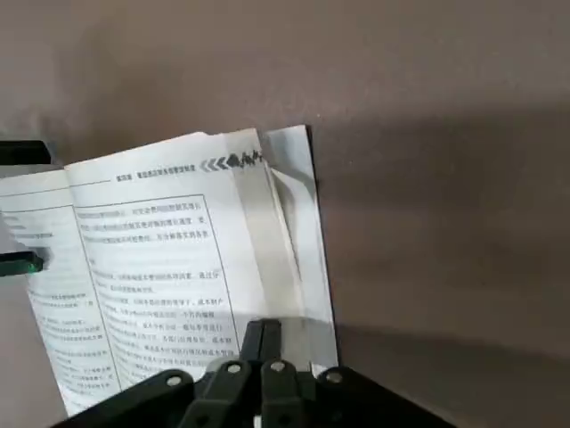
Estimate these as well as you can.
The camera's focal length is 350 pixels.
the depth at the spot at pixel (79, 394)? Tell me briefly. -> About 25.5 cm from the camera.
the depth at the spot at pixel (198, 52)? Tell me briefly. -> About 15.8 cm from the camera.
the depth at the spot at pixel (555, 18)? Tell me briefly. -> About 8.5 cm from the camera.
the depth at the spot at pixel (71, 399)? Tell me briefly. -> About 26.4 cm from the camera.
the depth at the spot at pixel (533, 52)? Tell me briefly. -> About 8.9 cm from the camera.
the depth at the spot at pixel (509, 355)? Tell me briefly. -> About 10.9 cm from the camera.
Distance of the spot at pixel (96, 367) from the lens? Answer in a sentence. -> That's 23.8 cm.
